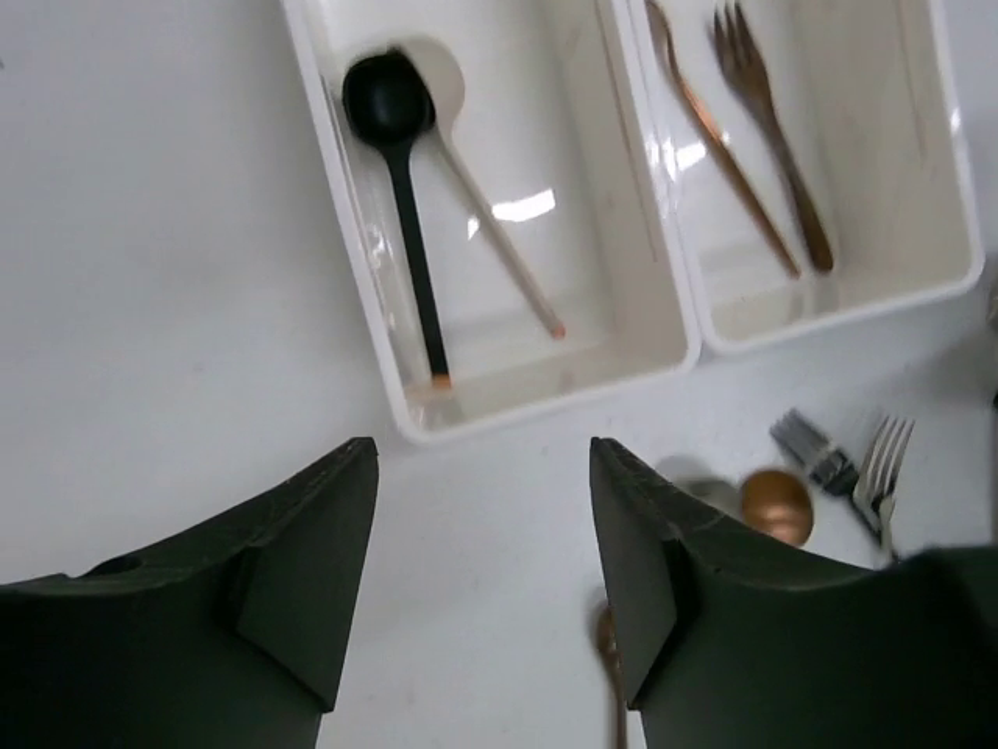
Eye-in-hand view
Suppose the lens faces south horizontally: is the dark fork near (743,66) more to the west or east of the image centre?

west

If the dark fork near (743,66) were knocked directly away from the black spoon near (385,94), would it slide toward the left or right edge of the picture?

right

